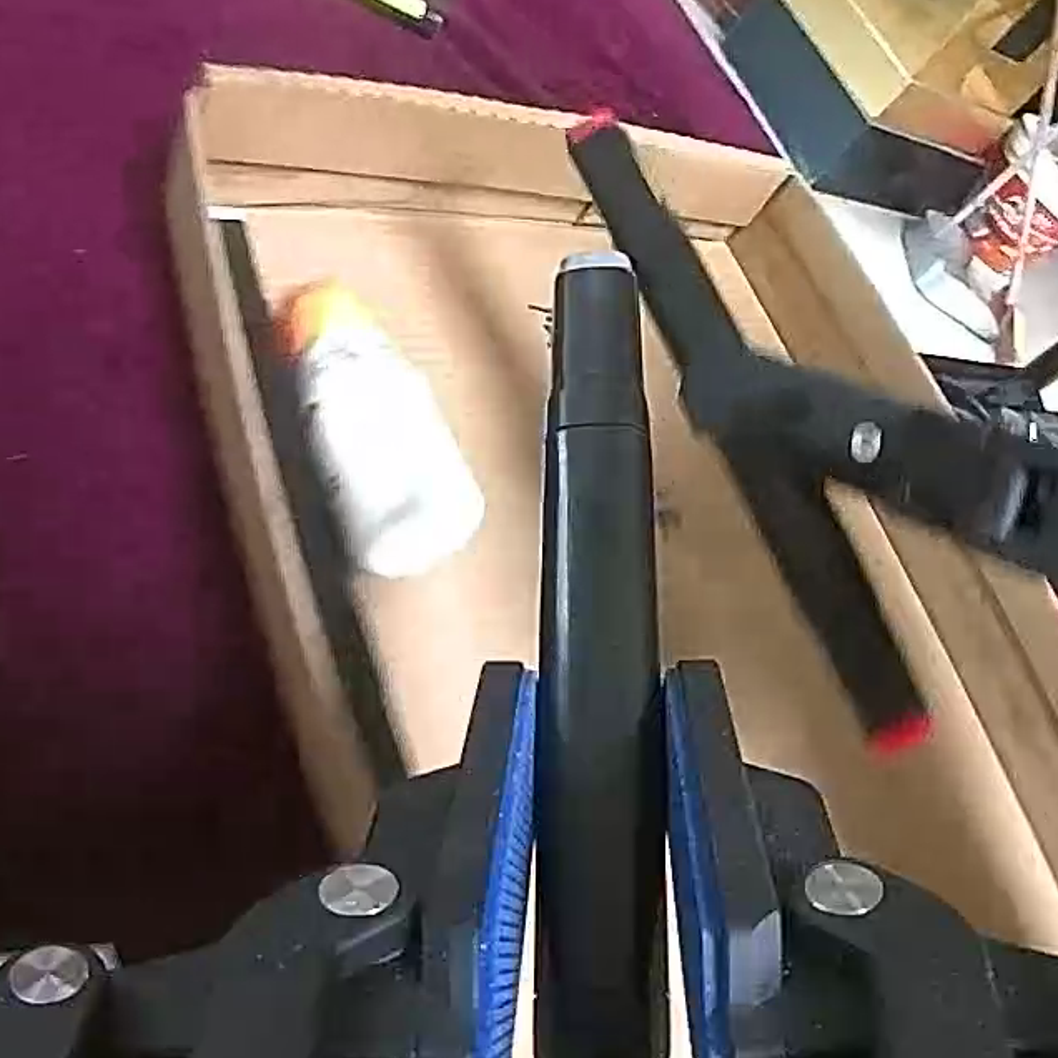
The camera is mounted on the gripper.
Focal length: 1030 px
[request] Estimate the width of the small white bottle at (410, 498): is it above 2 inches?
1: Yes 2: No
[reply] 2
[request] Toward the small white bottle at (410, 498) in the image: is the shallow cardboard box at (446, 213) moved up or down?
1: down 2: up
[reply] 1
